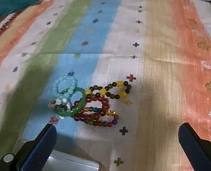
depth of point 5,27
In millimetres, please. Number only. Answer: 599
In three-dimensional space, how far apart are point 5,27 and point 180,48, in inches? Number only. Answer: 29.8
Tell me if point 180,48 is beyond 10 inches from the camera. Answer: Yes
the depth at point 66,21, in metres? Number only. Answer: 0.506
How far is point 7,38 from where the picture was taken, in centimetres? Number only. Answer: 52.3
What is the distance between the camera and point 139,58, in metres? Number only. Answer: 0.350
